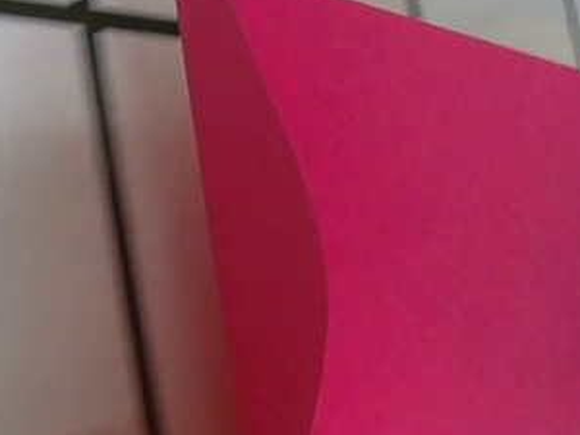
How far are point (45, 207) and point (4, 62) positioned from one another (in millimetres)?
24

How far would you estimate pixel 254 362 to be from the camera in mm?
118

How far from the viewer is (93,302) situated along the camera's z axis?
0.408ft

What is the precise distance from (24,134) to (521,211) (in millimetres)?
78

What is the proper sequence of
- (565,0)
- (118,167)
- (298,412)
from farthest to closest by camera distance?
(565,0) > (118,167) > (298,412)

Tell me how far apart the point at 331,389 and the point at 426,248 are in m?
0.03

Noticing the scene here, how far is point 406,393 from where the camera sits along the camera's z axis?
0.12 metres

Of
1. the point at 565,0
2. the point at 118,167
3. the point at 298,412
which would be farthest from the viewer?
the point at 565,0

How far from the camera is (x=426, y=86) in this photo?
0.12 meters

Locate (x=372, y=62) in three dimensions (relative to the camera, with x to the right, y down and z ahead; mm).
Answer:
(12, -23, 115)

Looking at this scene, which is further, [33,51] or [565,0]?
[565,0]

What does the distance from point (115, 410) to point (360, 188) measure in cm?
5.4

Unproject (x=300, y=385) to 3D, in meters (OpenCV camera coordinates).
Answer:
(0.002, 0.024, 0.110)

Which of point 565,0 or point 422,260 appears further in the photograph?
point 565,0

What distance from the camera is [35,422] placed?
4.49 inches

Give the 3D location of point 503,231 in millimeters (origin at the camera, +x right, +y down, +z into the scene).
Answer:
(32, 2, 116)

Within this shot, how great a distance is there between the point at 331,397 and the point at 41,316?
46 millimetres

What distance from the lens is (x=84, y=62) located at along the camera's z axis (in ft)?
0.43

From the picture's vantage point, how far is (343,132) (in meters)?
0.11

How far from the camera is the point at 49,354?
0.12 meters

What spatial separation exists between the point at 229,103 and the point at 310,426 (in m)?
0.05

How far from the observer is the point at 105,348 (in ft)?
0.41
